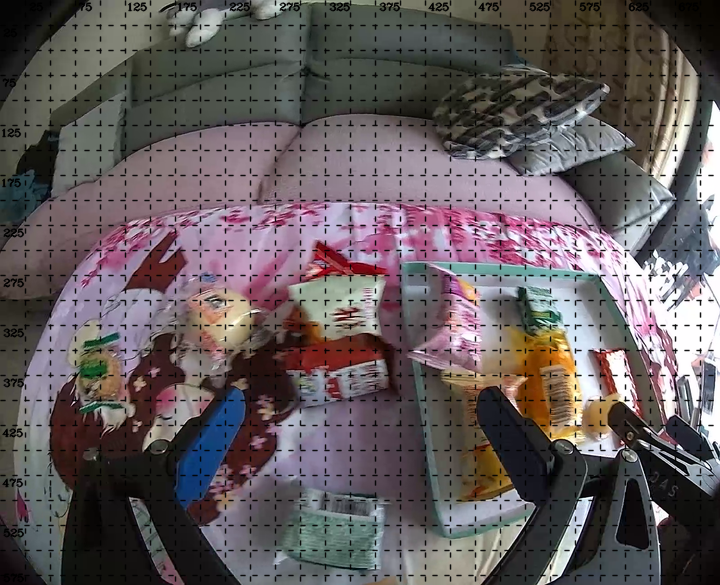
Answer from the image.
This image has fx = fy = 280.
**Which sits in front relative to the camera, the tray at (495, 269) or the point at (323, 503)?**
Of the point at (323, 503) and the tray at (495, 269), the one nearer the lens is the point at (323, 503).

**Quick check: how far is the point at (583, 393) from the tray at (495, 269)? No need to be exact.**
The direct distance between the point at (583, 393) and the tray at (495, 269) works out to 165 mm.

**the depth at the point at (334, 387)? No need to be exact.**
The distance between the camera and the point at (334, 387) comes out to 186 mm.

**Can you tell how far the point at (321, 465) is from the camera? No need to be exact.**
From the viewpoint of this photo, the point at (321, 465) is 175 mm away.

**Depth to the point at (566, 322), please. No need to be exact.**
Seen from the camera, the point at (566, 322) lies at a depth of 255 mm.

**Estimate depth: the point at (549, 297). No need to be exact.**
The distance between the lens and the point at (549, 297) is 243 mm.

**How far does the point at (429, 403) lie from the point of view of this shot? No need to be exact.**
Seen from the camera, the point at (429, 403) lies at a depth of 203 mm.

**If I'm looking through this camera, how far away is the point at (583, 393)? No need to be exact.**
The camera is separated from the point at (583, 393) by 202 mm.

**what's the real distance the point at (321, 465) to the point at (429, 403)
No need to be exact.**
As the crow flies, the point at (321, 465) to the point at (429, 403) is 94 mm.

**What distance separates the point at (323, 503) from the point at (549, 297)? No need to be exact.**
The point at (323, 503) and the point at (549, 297) are 279 mm apart.

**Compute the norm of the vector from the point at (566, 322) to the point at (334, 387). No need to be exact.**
Taking depth into account, the point at (566, 322) and the point at (334, 387) are 270 mm apart.

